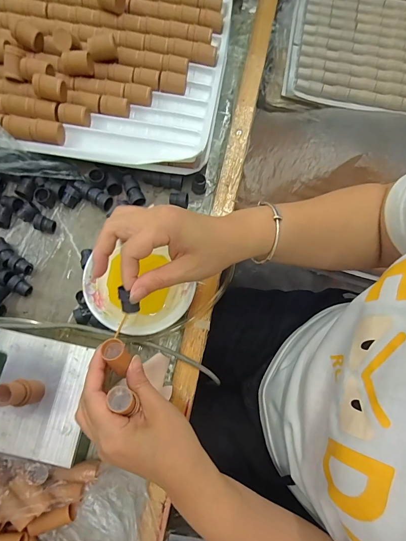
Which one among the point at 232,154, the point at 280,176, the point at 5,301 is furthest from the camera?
the point at 280,176

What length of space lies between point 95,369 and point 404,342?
0.233 m

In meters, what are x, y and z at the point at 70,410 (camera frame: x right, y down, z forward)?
(-0.139, 0.147, 0.301)

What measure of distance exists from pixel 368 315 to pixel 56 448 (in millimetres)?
317

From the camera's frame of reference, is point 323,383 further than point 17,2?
No

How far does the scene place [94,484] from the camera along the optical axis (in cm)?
30.3

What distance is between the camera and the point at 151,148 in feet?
1.324

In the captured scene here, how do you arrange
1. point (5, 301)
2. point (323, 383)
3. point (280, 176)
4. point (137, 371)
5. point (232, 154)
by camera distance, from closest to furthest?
point (137, 371)
point (323, 383)
point (5, 301)
point (232, 154)
point (280, 176)

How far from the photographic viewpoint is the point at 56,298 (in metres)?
0.391

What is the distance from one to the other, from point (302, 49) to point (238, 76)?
347mm

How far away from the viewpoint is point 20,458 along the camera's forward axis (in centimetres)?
28.4

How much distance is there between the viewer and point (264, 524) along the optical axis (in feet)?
0.811

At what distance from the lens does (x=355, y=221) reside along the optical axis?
0.338 m

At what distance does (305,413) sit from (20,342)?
1.038ft

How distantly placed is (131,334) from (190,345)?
71 millimetres

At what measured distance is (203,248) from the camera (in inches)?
10.33

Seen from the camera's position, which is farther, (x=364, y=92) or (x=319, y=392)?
(x=364, y=92)

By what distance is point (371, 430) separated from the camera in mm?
204

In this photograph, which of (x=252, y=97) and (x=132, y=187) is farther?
(x=252, y=97)

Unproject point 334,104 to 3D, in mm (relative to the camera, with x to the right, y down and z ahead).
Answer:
(288, -357, 746)

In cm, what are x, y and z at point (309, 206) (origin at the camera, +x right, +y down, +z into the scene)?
(10.9, -6.3, 33.7)

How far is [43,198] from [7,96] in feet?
0.413

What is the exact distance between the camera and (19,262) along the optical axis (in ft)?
1.265
